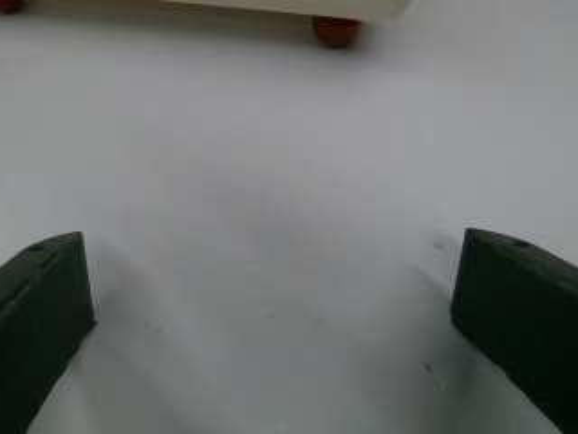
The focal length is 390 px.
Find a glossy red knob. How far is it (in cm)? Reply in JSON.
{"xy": [335, 31], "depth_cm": 14.6}
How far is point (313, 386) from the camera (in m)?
0.108
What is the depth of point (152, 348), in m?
0.113
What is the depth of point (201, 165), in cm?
13.6
